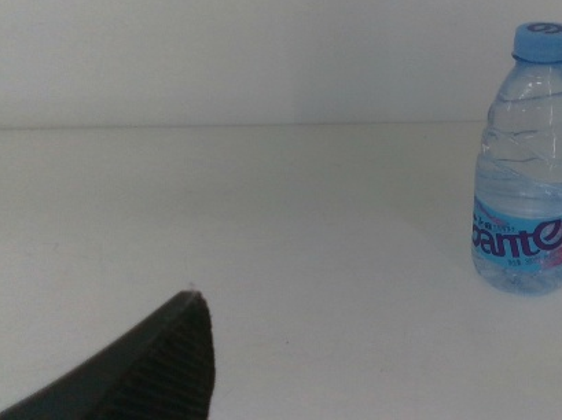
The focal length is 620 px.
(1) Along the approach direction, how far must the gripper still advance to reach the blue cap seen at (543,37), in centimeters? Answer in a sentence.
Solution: Only counting the approach direction, the blue cap seen at (543,37) is forward of the fingertip plane by 24.1 cm.
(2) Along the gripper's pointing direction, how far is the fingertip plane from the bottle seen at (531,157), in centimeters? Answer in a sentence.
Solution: Depth-wise, along the approach, the bottle seen at (531,157) lies in front of the fingers by 24.4 cm.
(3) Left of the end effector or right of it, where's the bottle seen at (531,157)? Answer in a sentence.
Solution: To line up with the bottle seen at (531,157), the gripper must shift right.
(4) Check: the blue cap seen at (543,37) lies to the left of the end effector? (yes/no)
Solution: No
